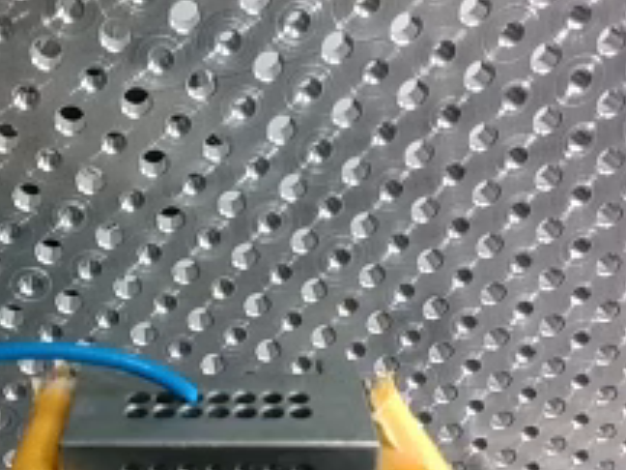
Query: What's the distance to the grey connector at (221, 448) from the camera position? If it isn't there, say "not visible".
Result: Depth: 109 mm.
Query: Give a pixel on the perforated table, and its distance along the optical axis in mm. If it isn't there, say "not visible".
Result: (453, 137), 281 mm
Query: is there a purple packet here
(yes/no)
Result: No.
